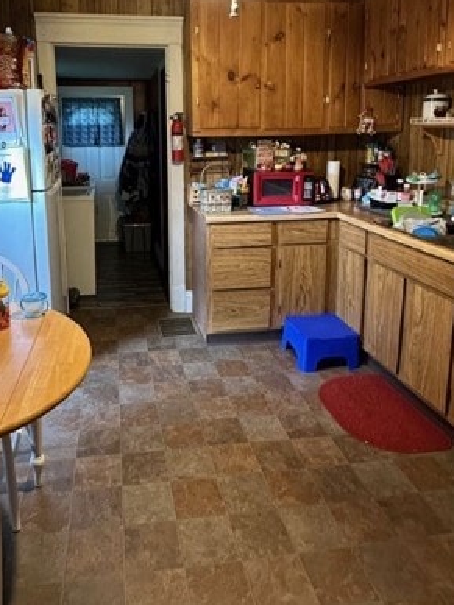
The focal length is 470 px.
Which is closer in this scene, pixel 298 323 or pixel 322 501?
pixel 322 501

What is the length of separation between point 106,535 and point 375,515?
101 cm

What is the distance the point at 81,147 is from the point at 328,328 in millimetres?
3862

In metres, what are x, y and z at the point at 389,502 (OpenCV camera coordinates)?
(0.61, 0.74, 2.11)

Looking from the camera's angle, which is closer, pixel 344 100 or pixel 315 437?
pixel 315 437

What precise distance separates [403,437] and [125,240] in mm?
3789

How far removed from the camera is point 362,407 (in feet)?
8.85

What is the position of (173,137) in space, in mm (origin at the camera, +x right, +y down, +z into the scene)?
(-391, -1212, 3226)

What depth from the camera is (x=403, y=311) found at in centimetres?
264

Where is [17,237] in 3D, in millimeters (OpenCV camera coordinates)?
(-1192, -378, 2528)

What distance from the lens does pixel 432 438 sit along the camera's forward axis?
248cm

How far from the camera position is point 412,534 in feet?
6.50

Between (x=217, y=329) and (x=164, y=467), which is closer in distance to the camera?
(x=164, y=467)

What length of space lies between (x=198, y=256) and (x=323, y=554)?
193cm

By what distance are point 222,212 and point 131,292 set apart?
1482 millimetres

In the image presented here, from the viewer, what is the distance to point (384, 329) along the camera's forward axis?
2.82 metres

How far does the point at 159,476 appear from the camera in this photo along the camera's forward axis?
7.07ft

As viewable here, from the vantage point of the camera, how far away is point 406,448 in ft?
7.93

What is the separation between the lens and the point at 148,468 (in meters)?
2.19

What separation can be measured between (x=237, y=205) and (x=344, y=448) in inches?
65.4

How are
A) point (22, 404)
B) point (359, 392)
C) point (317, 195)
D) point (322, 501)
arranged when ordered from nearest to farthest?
point (22, 404)
point (322, 501)
point (359, 392)
point (317, 195)

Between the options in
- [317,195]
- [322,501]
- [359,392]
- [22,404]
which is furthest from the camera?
[317,195]

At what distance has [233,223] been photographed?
9.76 feet
